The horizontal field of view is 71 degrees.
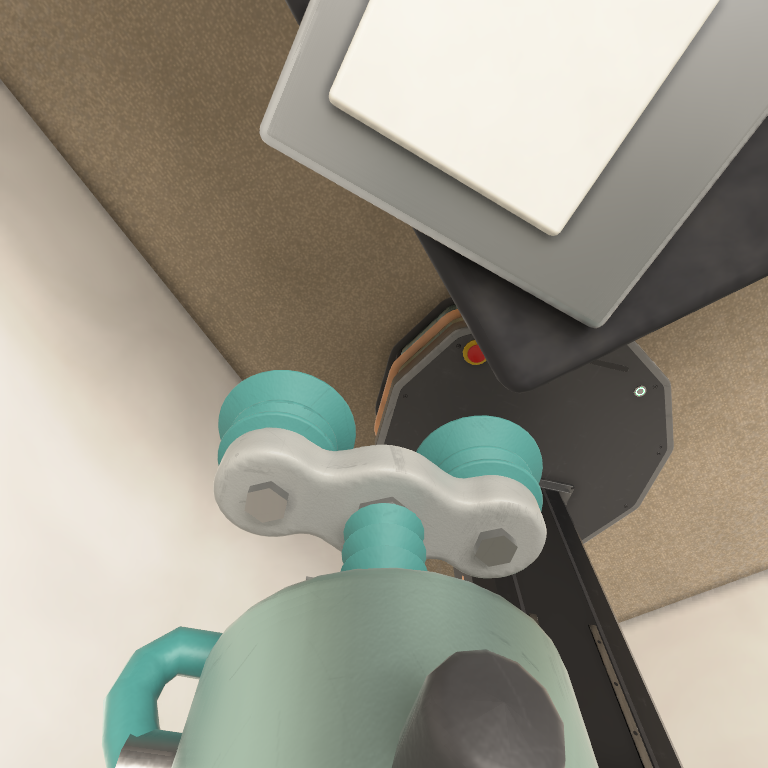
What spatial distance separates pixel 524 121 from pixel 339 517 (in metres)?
0.275

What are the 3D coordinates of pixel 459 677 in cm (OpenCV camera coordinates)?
(0.6, 2.3, 4.3)

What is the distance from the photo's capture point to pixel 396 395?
3.181 feet

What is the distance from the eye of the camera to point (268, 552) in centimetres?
101.5

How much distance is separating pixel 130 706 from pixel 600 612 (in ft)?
2.801

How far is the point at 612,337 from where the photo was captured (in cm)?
39.4

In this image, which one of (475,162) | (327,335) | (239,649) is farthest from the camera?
(327,335)

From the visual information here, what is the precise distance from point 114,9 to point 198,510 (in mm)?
862

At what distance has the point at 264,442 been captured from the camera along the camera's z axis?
10.5 cm

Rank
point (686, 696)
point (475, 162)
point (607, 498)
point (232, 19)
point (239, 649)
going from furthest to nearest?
1. point (686, 696)
2. point (607, 498)
3. point (232, 19)
4. point (475, 162)
5. point (239, 649)

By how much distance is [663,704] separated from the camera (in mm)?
1379

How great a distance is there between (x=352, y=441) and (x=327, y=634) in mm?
73

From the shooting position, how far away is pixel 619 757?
599 mm

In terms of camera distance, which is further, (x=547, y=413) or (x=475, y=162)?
(x=547, y=413)

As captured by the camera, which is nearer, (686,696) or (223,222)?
(223,222)

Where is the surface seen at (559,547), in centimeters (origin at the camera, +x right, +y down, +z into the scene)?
(29.1, 27.1, 89.4)

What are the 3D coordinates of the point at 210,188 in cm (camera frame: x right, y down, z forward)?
(-33.8, -38.1, 105.0)

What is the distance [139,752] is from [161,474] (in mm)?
867

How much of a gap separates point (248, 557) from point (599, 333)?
0.769 m

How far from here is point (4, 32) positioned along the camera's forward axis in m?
0.934

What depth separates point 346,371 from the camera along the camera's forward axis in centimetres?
123.0

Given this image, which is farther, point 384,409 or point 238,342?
point 238,342

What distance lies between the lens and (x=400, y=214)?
1.110ft
